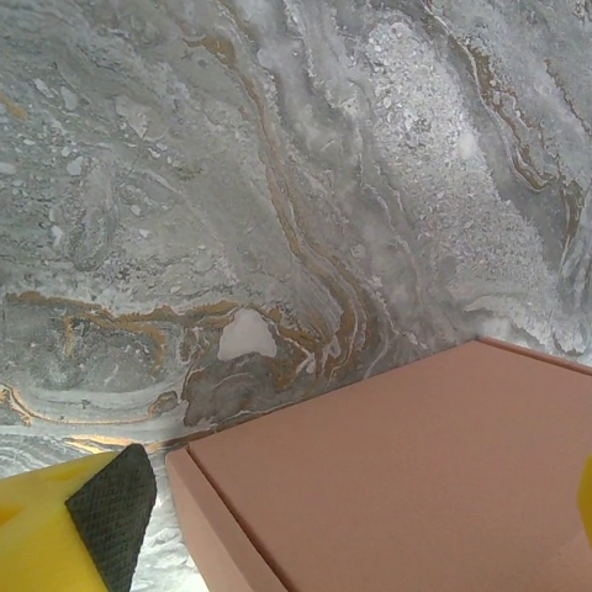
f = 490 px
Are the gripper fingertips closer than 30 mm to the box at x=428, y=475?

nope

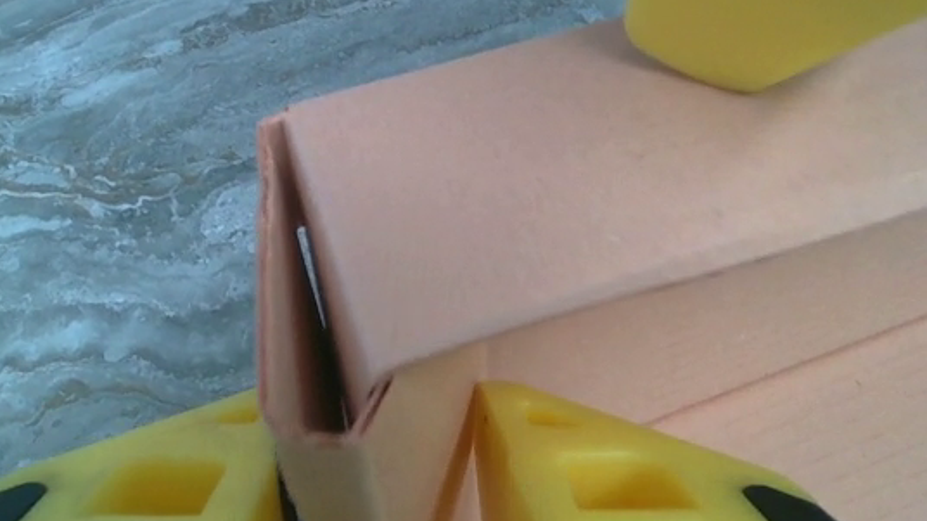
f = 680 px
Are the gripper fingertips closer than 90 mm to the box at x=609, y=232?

yep

